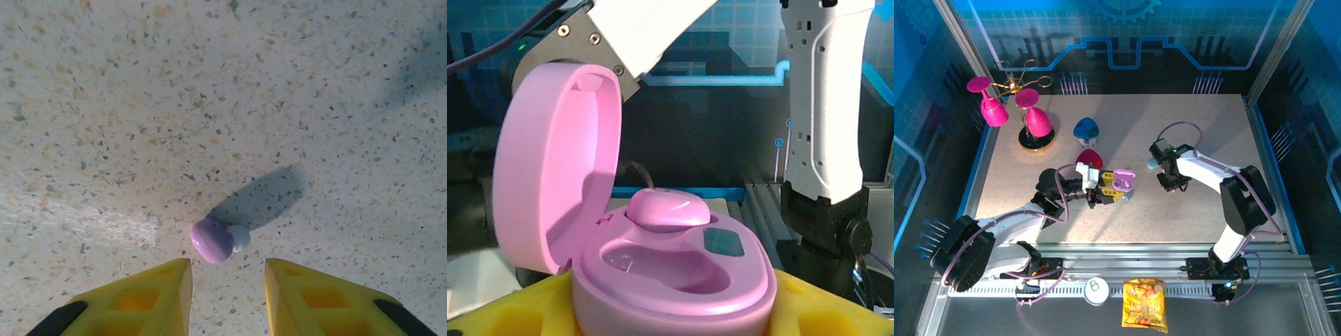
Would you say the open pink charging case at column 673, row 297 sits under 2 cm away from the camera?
no
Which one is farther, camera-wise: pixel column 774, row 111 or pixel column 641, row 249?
pixel column 774, row 111
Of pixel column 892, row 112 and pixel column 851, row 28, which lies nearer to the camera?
pixel column 851, row 28
